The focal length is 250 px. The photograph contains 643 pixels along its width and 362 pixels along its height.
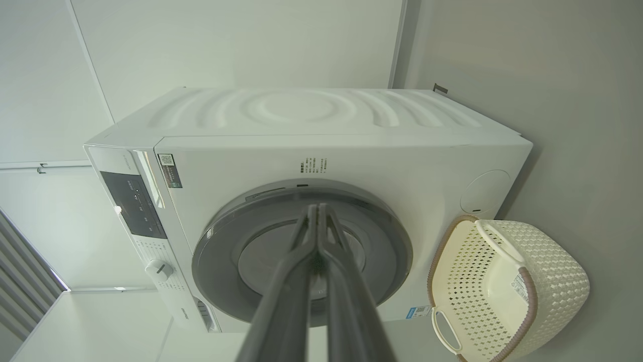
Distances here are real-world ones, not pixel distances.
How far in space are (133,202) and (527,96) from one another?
78.5 centimetres

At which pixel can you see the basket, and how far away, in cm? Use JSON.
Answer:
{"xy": [552, 281], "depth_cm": 34.6}

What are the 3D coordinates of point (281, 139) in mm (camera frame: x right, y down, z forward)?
(-63, -65, 408)

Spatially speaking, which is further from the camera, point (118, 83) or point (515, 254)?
point (118, 83)

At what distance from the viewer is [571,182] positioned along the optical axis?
419mm

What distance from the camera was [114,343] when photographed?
1.069 m

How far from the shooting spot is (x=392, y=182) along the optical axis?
1.528ft

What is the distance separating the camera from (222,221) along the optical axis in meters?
0.405

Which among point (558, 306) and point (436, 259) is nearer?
point (558, 306)

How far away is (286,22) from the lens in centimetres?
84.2

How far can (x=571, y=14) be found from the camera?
0.387m

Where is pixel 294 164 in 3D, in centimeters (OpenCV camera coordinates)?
(-4.4, -2.4, 42.4)

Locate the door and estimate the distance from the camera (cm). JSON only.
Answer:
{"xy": [391, 237], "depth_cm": 49.1}

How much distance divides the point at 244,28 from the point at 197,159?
0.644 metres

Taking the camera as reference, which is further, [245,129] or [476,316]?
[476,316]

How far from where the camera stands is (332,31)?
2.869ft

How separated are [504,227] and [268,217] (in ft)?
1.350

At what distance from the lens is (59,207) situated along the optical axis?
3.345 feet

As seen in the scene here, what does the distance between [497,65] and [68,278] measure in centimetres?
200.5
